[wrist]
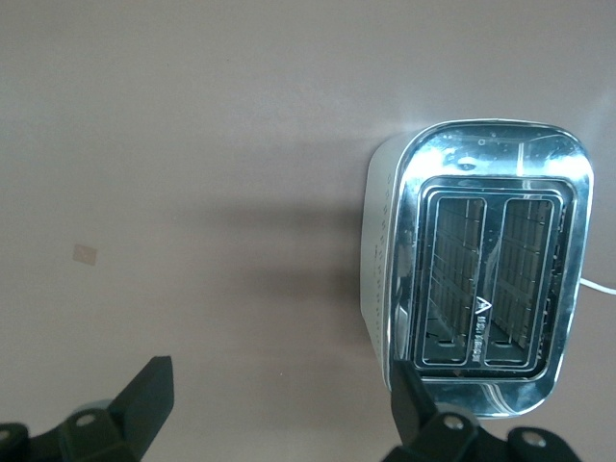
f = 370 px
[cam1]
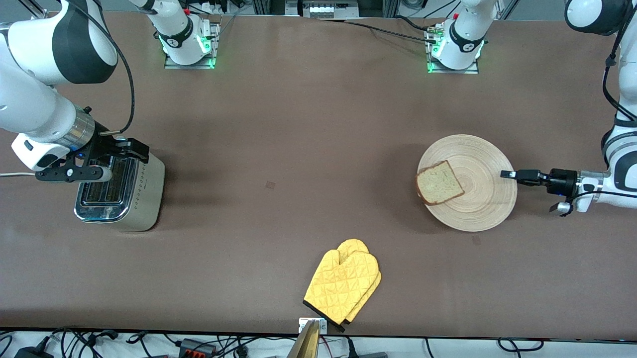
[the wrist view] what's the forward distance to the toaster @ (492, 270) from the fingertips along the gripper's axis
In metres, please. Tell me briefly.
About 0.133 m.
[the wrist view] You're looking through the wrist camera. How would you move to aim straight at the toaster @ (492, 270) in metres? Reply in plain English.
0.157 m right and 0.014 m up in the end effector's frame.
